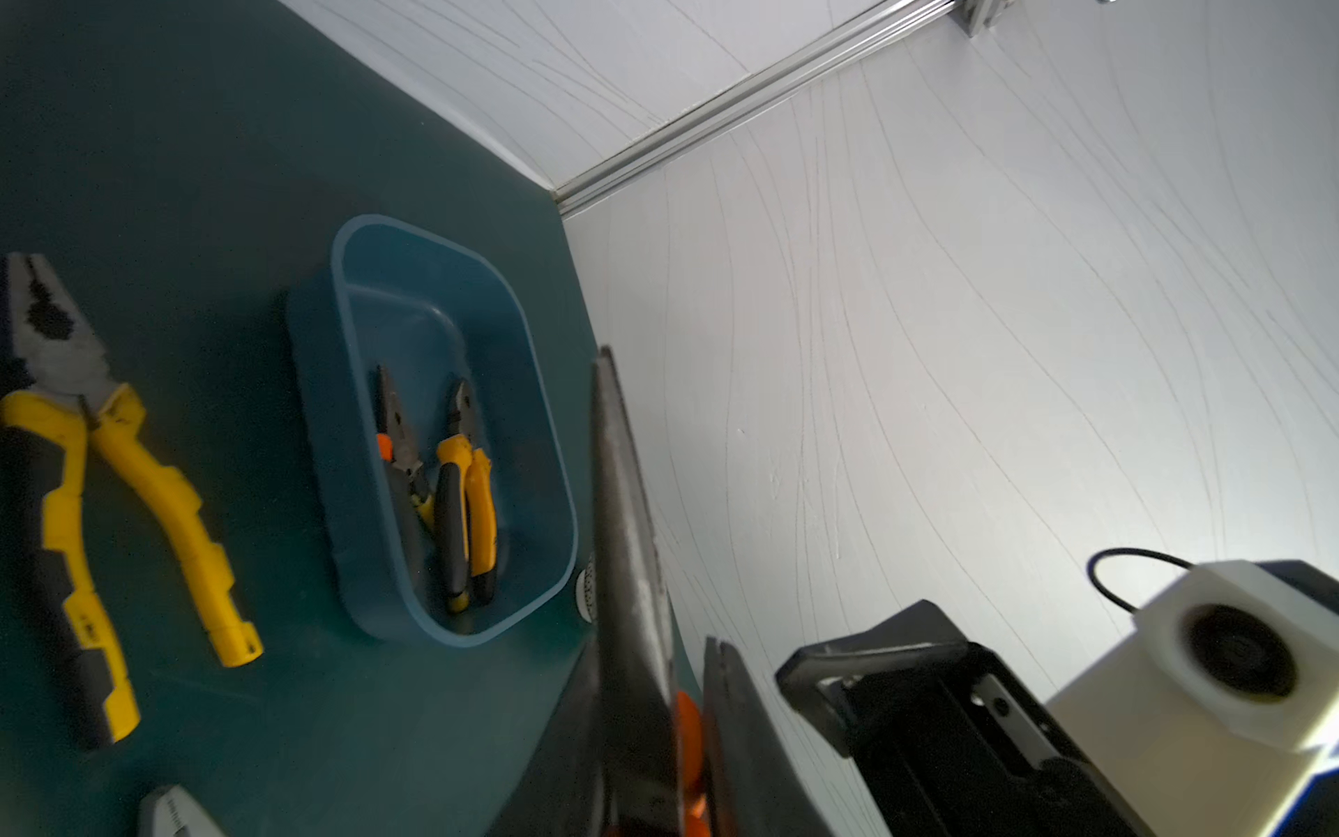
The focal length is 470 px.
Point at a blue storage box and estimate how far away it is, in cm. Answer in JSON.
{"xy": [411, 306], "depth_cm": 35.7}
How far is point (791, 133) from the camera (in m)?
0.615
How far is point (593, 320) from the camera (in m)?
0.716
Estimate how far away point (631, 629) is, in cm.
6.4
